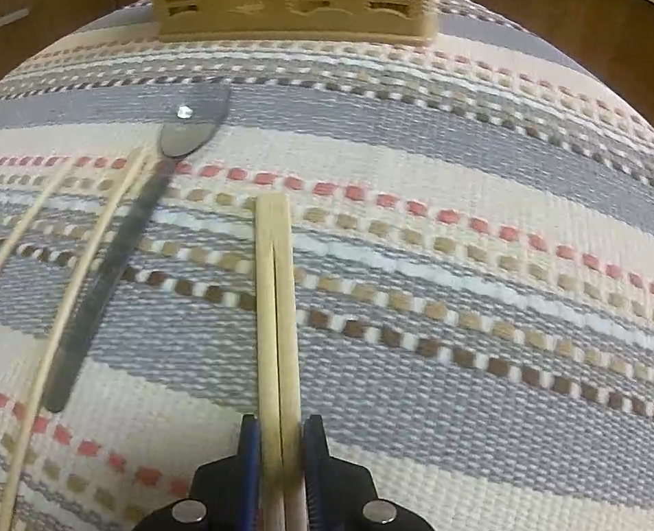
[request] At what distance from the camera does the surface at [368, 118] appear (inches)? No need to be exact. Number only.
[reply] 8
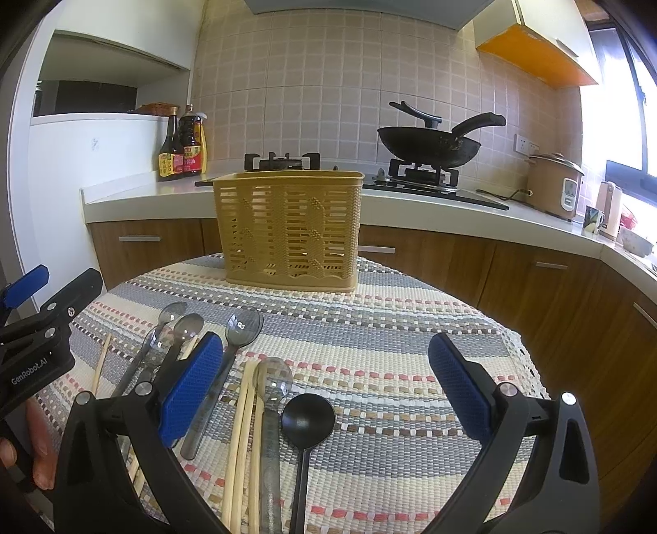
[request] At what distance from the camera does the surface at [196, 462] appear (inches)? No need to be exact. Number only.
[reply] 5
